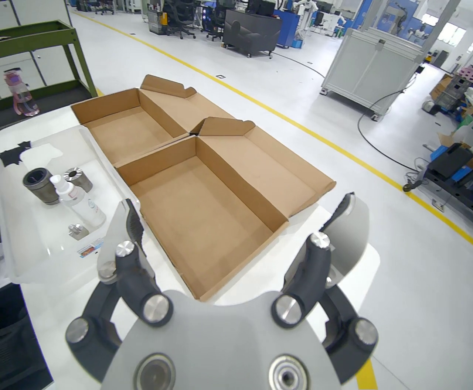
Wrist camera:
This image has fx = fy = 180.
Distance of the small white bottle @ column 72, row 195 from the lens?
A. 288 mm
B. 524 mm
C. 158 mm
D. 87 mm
A
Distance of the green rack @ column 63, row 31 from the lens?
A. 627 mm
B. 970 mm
A
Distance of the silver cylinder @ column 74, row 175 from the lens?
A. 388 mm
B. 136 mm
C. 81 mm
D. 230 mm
A
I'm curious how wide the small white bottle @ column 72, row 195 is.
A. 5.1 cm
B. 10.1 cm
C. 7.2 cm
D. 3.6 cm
D
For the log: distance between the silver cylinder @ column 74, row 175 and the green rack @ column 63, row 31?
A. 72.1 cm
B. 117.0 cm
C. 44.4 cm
A
